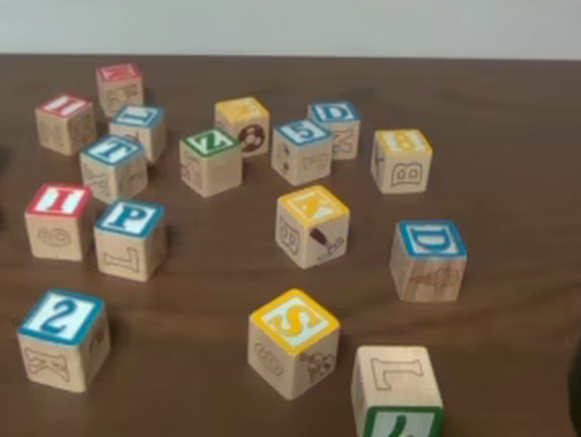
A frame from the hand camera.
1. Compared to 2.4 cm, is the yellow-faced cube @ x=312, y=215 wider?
yes
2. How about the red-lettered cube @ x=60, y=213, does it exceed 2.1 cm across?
yes
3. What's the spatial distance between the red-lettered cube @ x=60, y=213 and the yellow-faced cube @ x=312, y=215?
13.4 cm
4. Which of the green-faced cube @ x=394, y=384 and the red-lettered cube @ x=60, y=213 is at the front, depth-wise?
the green-faced cube
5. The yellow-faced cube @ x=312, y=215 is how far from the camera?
35.1 cm
